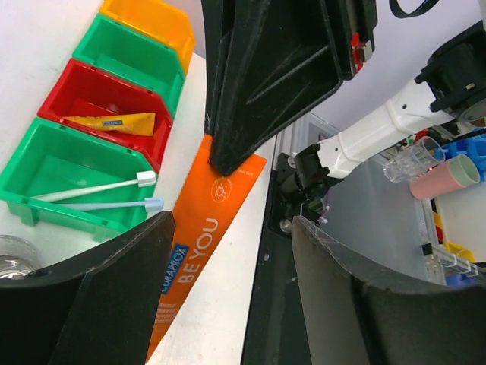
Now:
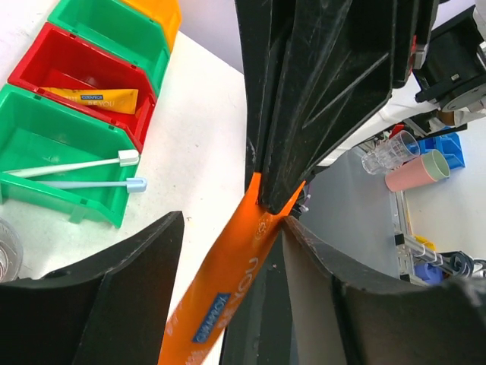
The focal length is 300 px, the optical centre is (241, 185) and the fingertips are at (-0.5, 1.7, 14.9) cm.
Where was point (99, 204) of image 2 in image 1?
[118, 225]
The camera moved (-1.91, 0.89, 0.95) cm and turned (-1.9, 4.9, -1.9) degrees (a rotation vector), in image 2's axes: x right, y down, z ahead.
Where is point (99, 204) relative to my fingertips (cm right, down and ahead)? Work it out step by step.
In image 1: (118, 225)
Lens distortion: small, but there's too little parallax to triangulate reliably
Estimated depth ≈ 35.9 cm
Right of the camera ≈ -17.2 cm
Down from the camera ≈ 2.3 cm
From the fingertips = (right, down, depth) - fingertips = (-17.2, 2.3, 35.9) - (-0.5, 1.7, 14.9) = (-16.7, 0.6, 21.0) cm
If I closed now, would that point be between the fingertips? no
